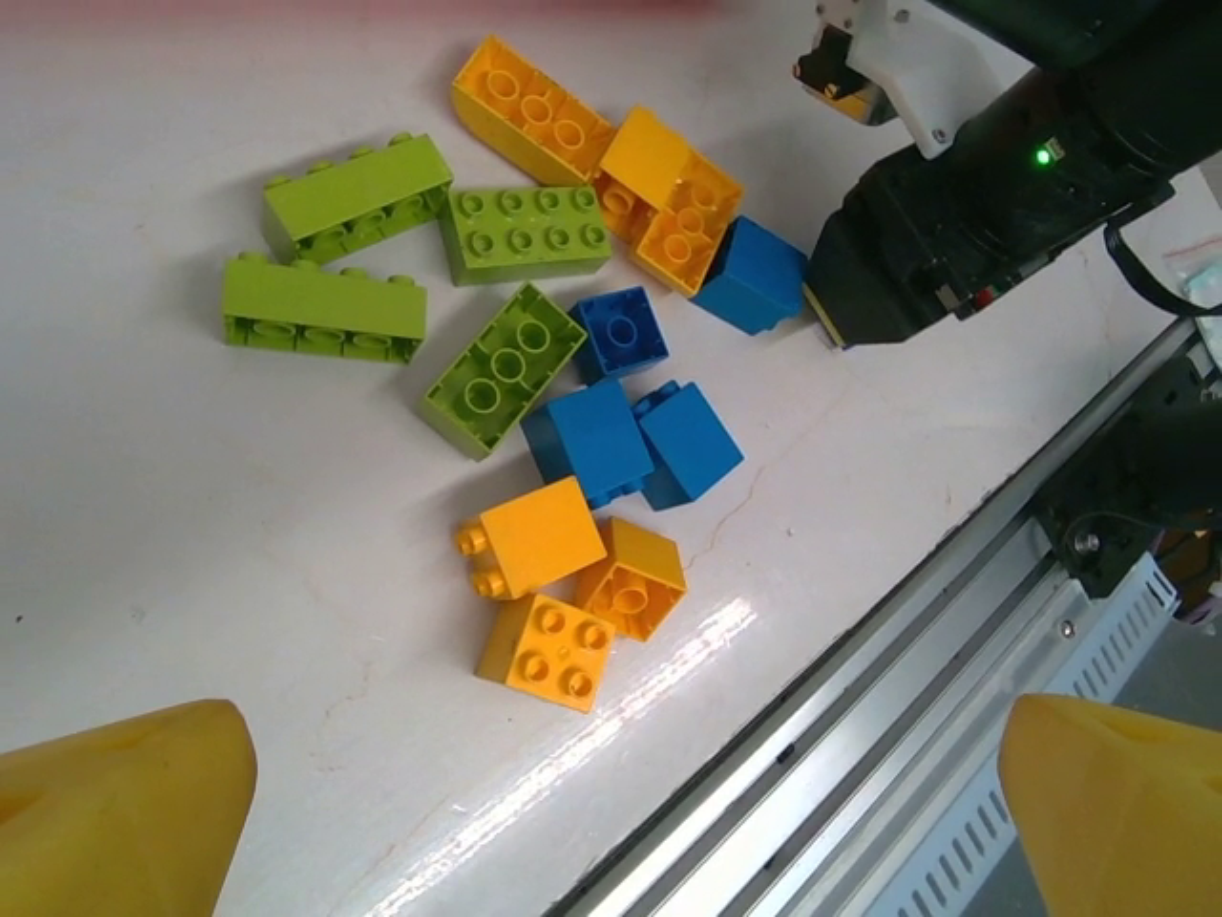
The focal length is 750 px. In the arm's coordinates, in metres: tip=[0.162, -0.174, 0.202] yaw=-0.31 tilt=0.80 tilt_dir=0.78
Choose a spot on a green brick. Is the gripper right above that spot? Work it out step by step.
Green brick: pixel (506, 234)
Going straight down, the gripper lands at: (389, 679)
Gap right in the image ≈ 0.030 m
Gap up in the image ≈ 0.165 m
Image right, in the arm's axes = (cos(yaw), sin(yaw)) = (cos(-0.31), sin(-0.31)) = (0.952, -0.305)
Image up, in the arm's axes = (-sin(yaw), cos(yaw)) = (0.305, 0.952)
Move = gap right · image right + gap up · image up = 0.030 · (0.952, -0.305) + 0.165 · (0.305, 0.952) = (0.079, 0.148) m
Target = tip + move = (0.162, -0.174) + (0.079, 0.148) = (0.241, -0.026) m
Length of the move = √(0.079² + 0.148²) = 0.168 m
Lined up (within 0.02 m)? 0.168 ≥ 0.02, so no
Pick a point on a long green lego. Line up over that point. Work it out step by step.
Long green lego: pixel (489, 386)
Going straight down, the gripper lands at: (389, 679)
Gap right in the image ≈ 0.027 m
Gap up in the image ≈ 0.103 m
Image right, in the arm's axes = (cos(yaw), sin(yaw)) = (cos(-0.31), sin(-0.31)) = (0.952, -0.305)
Image up, in the arm's axes = (-sin(yaw), cos(yaw)) = (0.305, 0.952)
Move = gap right · image right + gap up · image up = 0.027 · (0.952, -0.305) + 0.103 · (0.305, 0.952) = (0.057, 0.090) m
Target = tip + move = (0.162, -0.174) + (0.057, 0.090) = (0.219, -0.084) m
Length of the move = √(0.057² + 0.090²) = 0.107 m
Already lined up (within 0.02 m)? 0.107 ≥ 0.02, so no
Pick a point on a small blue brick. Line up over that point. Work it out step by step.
Small blue brick: pixel (753, 285)
Going straight down, the gripper lands at: (389, 679)
Gap right in the image ≈ 0.138 m
Gap up in the image ≈ 0.161 m
Image right, in the arm's axes = (cos(yaw), sin(yaw)) = (cos(-0.31), sin(-0.31)) = (0.952, -0.305)
Image up, in the arm's axes = (-sin(yaw), cos(yaw)) = (0.305, 0.952)
Move = gap right · image right + gap up · image up = 0.138 · (0.952, -0.305) + 0.161 · (0.305, 0.952) = (0.180, 0.111) m
Target = tip + move = (0.162, -0.174) + (0.180, 0.111) = (0.342, -0.063) m
Length of the move = √(0.180² + 0.111²) = 0.211 m
Already lined up (within 0.02 m)? 0.211 ≥ 0.02, so no
